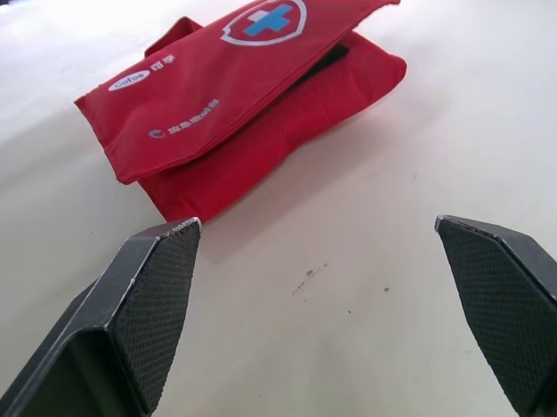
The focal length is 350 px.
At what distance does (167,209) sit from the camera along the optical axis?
0.647 ft

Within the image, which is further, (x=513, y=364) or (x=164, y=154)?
(x=164, y=154)

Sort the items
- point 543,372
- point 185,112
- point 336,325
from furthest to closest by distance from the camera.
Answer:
point 185,112 → point 336,325 → point 543,372

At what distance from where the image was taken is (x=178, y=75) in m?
0.234

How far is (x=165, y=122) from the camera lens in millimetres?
204

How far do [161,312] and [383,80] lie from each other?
215mm

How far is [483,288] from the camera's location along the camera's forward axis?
0.079m

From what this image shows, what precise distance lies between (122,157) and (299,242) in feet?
0.360

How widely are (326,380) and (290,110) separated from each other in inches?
6.07

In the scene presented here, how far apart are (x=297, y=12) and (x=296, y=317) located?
0.634 ft

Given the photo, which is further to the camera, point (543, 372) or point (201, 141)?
point (201, 141)

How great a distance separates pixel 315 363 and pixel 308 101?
154mm

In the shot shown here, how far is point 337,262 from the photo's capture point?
0.181m

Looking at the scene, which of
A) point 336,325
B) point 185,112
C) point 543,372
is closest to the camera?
point 543,372

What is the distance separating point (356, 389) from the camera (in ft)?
0.436

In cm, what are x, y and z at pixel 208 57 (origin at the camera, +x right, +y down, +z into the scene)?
(-4.7, -10.2, 23.1)

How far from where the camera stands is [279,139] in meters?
0.215

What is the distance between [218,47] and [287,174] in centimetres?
9.9

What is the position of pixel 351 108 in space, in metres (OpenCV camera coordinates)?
(0.048, -0.067, 0.230)

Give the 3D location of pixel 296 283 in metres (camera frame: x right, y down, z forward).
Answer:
(0.009, 0.038, 0.178)

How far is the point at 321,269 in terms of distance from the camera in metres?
0.180

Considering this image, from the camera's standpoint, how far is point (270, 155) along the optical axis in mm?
213
